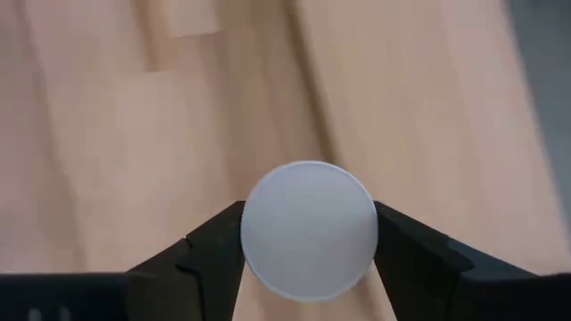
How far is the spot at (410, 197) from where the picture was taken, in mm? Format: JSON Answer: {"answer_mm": 219}
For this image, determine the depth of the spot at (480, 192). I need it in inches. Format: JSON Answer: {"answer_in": 9.2}
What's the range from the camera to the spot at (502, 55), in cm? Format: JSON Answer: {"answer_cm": 25.4}
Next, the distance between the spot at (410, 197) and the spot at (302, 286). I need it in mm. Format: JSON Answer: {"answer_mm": 158}
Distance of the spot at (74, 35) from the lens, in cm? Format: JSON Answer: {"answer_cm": 21.2}
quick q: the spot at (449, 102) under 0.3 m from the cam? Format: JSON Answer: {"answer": true}
